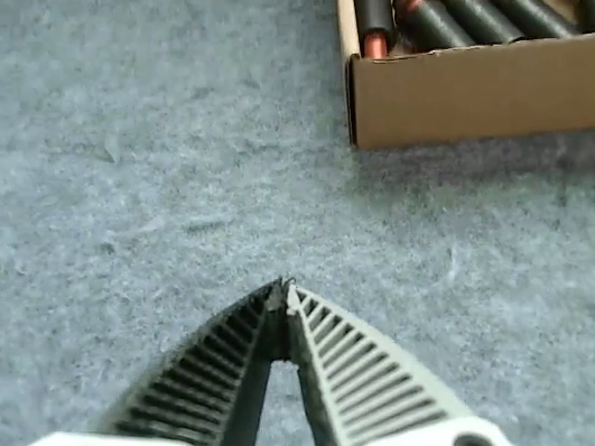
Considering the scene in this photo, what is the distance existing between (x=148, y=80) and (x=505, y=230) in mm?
170

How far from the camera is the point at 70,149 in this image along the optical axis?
225 millimetres

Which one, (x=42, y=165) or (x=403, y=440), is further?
(x=42, y=165)

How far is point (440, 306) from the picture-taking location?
17.3cm

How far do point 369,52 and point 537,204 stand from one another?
0.09m

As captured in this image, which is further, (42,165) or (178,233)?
(42,165)

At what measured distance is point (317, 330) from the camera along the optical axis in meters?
0.11

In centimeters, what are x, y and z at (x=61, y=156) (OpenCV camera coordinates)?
(-10.3, -2.9, 22.4)

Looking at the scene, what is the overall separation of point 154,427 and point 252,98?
16.7 centimetres

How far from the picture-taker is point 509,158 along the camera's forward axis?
0.19 metres

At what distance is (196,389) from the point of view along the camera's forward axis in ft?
0.30

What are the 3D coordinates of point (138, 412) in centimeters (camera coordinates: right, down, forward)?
(-2.6, 3.2, 8.6)

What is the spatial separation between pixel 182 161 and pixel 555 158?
0.490 feet

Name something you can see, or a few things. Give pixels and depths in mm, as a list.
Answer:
- sleeves [447, 24]: 205 mm

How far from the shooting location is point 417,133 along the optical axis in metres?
0.20

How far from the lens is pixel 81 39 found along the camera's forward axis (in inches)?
10.02

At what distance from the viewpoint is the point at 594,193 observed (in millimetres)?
183
